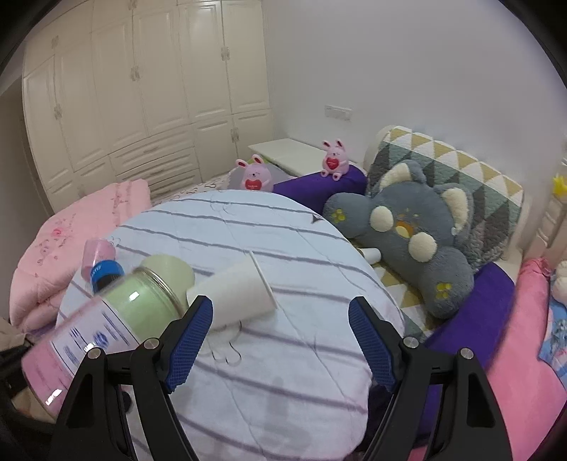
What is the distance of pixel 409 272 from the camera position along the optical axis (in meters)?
0.63

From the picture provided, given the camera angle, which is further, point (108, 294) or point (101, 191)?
point (101, 191)

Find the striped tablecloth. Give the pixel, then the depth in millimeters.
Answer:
[284,355], 212 millimeters

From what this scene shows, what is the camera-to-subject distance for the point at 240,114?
1791mm

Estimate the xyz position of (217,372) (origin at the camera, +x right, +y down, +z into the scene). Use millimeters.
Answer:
(-66, 138, 198)

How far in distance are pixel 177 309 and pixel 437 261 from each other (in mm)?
669

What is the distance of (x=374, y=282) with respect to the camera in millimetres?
295

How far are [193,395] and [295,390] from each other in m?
0.11

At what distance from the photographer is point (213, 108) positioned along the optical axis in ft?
5.38

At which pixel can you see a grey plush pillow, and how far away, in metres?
[408,227], 0.626 metres

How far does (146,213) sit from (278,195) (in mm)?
323

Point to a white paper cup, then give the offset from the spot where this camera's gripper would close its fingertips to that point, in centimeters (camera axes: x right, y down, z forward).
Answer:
(234, 293), offset (-4.8, 1.4, 8.9)

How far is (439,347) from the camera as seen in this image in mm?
339

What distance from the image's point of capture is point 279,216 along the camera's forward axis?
407mm

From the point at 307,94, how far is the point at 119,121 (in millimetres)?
1571

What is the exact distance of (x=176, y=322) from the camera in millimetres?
92

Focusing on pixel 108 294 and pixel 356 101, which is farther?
pixel 356 101

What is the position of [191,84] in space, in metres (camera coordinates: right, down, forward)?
(-0.765, -1.374, 1.397)

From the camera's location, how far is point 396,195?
2.222 feet

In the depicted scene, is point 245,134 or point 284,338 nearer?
point 284,338
